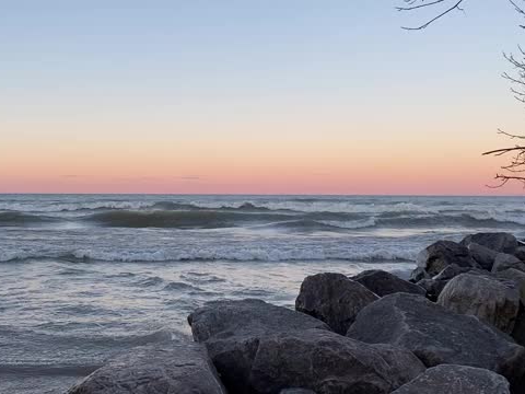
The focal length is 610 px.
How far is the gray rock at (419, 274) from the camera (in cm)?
939.5
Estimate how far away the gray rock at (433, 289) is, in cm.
720.3
